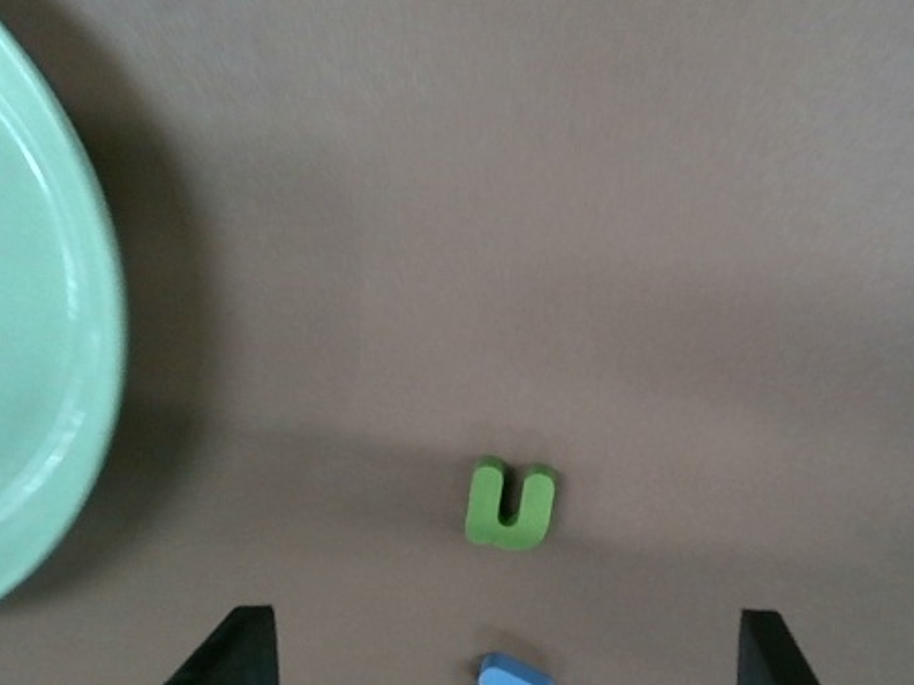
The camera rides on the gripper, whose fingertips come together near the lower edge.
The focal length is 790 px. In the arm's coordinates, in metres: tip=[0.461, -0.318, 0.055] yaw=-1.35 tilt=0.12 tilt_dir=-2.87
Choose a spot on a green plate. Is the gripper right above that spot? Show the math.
Green plate: pixel (11, 275)
Spot straight below the gripper: (519, 535)
Offset right in the picture ≈ -0.132 m
Offset up in the picture ≈ 0.076 m
Picture right, in the arm's axes = (cos(yaw), sin(yaw)) = (cos(-1.35), sin(-1.35)) = (0.219, -0.976)
Picture up, in the arm's axes = (-sin(yaw), cos(yaw)) = (0.976, 0.219)
Move = offset right * picture right + offset up * picture up = -0.132 * (0.219, -0.976) + 0.076 * (0.976, 0.219) = (0.045, 0.145) m
New position = tip + move = (0.461, -0.318) + (0.045, 0.145) = (0.506, -0.173) m
Distance to move = sqrt(0.045^2 + 0.145^2) = 0.152 m
Lined up (within 0.02 m)? 0.152 >= 0.02, so no
